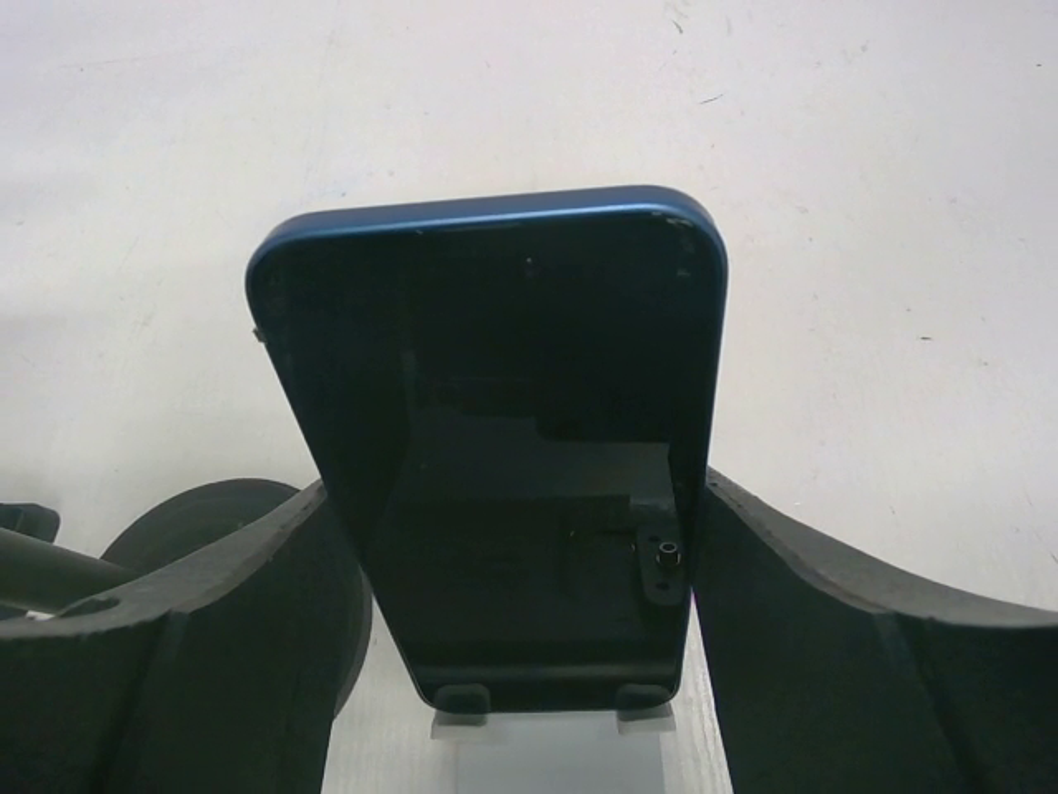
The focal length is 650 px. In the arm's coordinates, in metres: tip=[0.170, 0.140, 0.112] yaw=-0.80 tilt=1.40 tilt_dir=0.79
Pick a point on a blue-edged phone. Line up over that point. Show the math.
Blue-edged phone: at (498, 414)
Spot straight below the gripper: (524, 481)
Gap right in the image ~ -0.001 m
Gap up in the image ~ -0.005 m (as if seen from straight overhead; perspective puts the point's pixel above the landing spot)
Image right, in the arm's axes = (cos(yaw), sin(yaw)) = (cos(-0.80), sin(-0.80)) = (0.697, -0.717)
Image up, in the arm's axes = (-sin(yaw), cos(yaw)) = (0.717, 0.697)
Move = gap right * image right + gap up * image up = -0.001 * (0.697, -0.717) + (-0.005) * (0.717, 0.697) = (-0.004, -0.003) m
Goal = tip + move = (0.170, 0.140) + (-0.004, -0.003) = (0.166, 0.137) m
Length of the move = sqrt((-0.004)**2 + (-0.003)**2) = 0.005 m
Lined up to begin with (within 0.02 m)? 0.005 < 0.02, so yes
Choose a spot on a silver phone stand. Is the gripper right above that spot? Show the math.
Silver phone stand: at (546, 753)
Spot straight below the gripper: (524, 481)
Gap right in the image ~ -0.004 m
Gap up in the image ~ -0.053 m
Image right, in the arm's axes = (cos(yaw), sin(yaw)) = (cos(-0.80), sin(-0.80)) = (0.697, -0.717)
Image up, in the arm's axes = (-sin(yaw), cos(yaw)) = (0.717, 0.697)
Move = gap right * image right + gap up * image up = -0.004 * (0.697, -0.717) + (-0.053) * (0.717, 0.697) = (-0.041, -0.034) m
Goal = tip + move = (0.170, 0.140) + (-0.041, -0.034) = (0.129, 0.106) m
Length of the move = sqrt((-0.041)**2 + (-0.034)**2) = 0.053 m
Lined up (within 0.02 m)? 0.053 >= 0.02, so no
